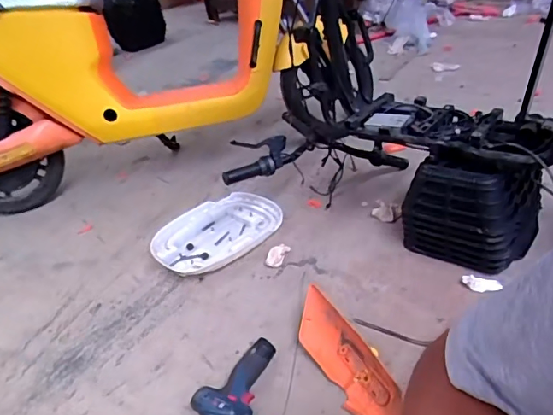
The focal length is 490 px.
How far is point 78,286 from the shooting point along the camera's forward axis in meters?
1.320

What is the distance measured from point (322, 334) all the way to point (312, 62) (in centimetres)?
108.8

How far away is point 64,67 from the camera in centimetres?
146.7

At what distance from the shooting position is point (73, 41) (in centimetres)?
146.0

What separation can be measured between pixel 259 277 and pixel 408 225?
392 millimetres

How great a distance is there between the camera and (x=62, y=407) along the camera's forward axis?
101.1 cm

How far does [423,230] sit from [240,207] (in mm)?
568

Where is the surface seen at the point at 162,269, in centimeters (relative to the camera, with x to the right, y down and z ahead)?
(-29.8, 16.3, 131.2)

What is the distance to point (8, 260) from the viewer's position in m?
1.457

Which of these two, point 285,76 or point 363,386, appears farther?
point 285,76

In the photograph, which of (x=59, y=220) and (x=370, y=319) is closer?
(x=370, y=319)

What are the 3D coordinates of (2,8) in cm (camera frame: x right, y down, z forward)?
(-74.1, -53.9, 137.6)

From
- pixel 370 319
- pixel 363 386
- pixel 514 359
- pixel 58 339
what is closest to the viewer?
pixel 514 359

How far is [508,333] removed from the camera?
30.3 centimetres

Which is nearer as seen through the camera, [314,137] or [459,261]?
[459,261]

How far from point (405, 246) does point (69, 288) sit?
0.883 m

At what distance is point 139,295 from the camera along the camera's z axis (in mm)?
1256

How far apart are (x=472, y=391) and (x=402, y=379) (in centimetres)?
62.7

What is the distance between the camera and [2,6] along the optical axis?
4.488 feet

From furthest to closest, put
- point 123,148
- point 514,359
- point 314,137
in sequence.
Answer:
point 123,148, point 314,137, point 514,359

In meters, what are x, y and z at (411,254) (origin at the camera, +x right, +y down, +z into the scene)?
(0.341, 0.120, 1.210)

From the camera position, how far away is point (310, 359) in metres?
0.993

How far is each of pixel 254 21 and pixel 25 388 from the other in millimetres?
1175
